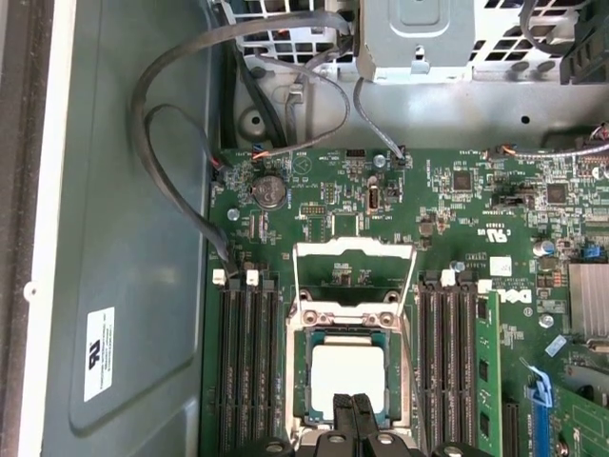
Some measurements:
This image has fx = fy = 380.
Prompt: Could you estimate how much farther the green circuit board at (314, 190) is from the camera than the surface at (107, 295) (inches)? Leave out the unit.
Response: 4.2

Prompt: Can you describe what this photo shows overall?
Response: It looks down into an open computer case with a green circuit board inside. A square processor sits in a socket near the bottom, with rows of long dark memory slots on both sides and cables running across the top. The black tips of a gripper reach in from the bottom edge, and a wide grey metal panel with a white label fills the left side.

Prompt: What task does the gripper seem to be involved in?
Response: Working on a computer's processor or its socket

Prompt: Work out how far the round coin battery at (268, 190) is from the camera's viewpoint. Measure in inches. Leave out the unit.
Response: 9.5

